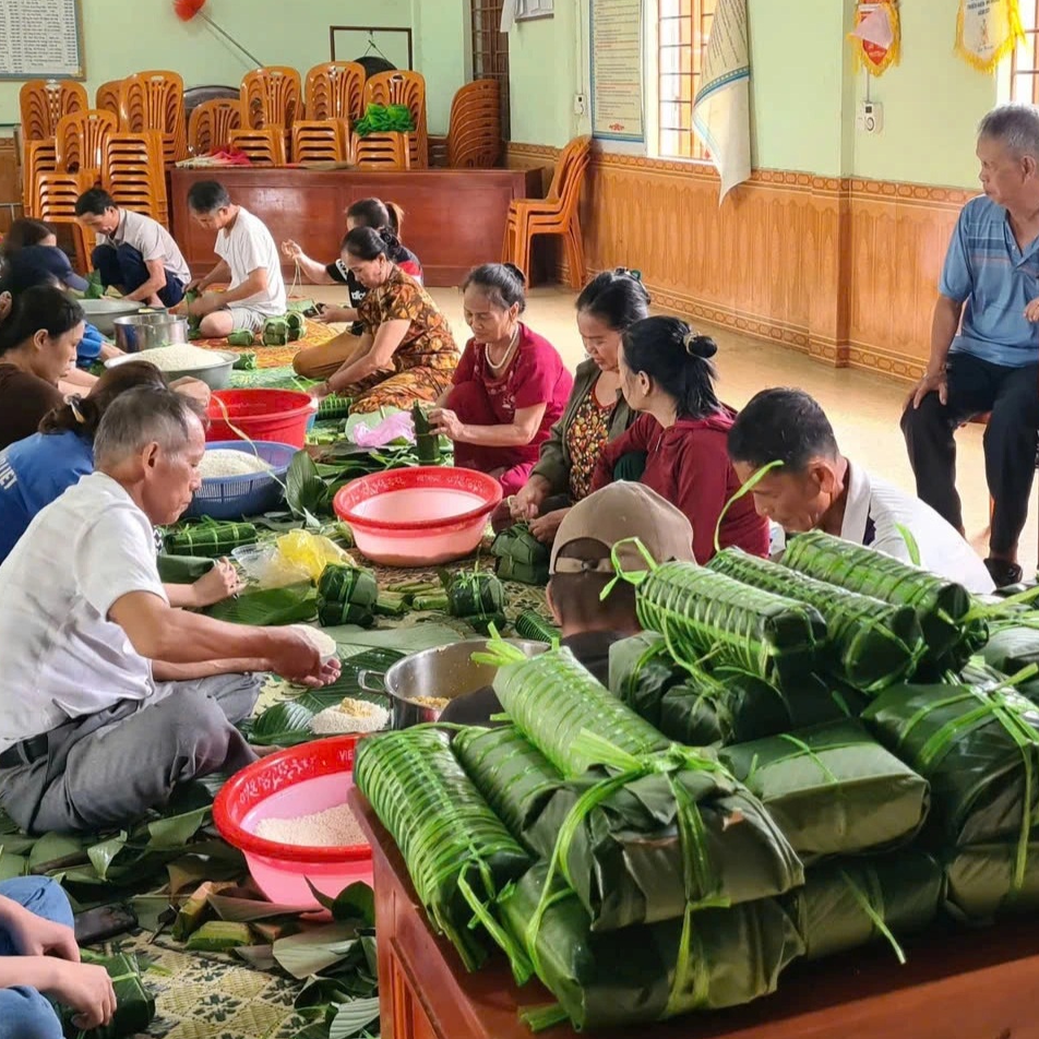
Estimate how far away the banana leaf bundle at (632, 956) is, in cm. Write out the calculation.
Endpoints: (499, 910), (800, 952)
Real size ≈ 23.1 cm
Size in the image = √((800 - 499)² + (952 - 910)²) = 304 px
Focal length ≈ 1580 px
Depth = focal length × real size / size in the image = 1580 × 23.1 / 304 = 120.1 cm
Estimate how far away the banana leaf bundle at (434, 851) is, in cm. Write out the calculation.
Endpoints: (388, 731), (528, 978)
Real size ≈ 24.7 cm
Size in the image = √((528 - 388)² + (978 - 731)²) = 284 px
Depth = focal length × real size / size in the image = 1580 × 24.7 / 284 = 137.4 cm
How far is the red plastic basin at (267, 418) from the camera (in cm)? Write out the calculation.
Endpoints: (206, 409), (312, 419)
Real size ≈ 37.6 cm
Size in the image = √((312 - 206)² + (419 - 409)²) = 106 px
Depth = focal length × real size / size in the image = 1580 × 37.6 / 106 = 560.5 cm
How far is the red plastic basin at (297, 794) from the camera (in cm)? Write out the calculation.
Endpoints: (314, 738), (314, 911)
Real size ≈ 31.6 cm
Size in the image = 911 - 738 = 173 px
Depth = focal length × real size / size in the image = 1580 × 31.6 / 173 = 288.6 cm
